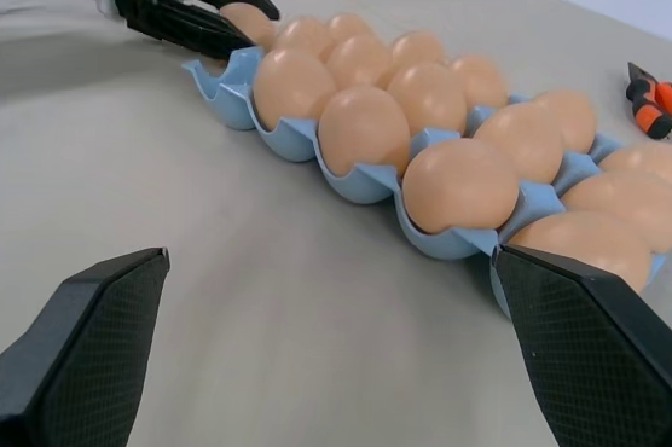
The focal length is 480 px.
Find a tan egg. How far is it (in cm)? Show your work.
Location: (459, 184)
Edges: (402, 190), (519, 179)
Size in pixels = √((519 − 402)² + (190 − 179)²) = 118 px
Actual size ≈ 4.6 cm
Distance = focal length × actual size ÷ size in pixels = 480 × 4.6 ÷ 118 = 18.7 cm
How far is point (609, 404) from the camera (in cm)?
6.7
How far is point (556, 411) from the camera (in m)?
0.080
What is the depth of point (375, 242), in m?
0.214
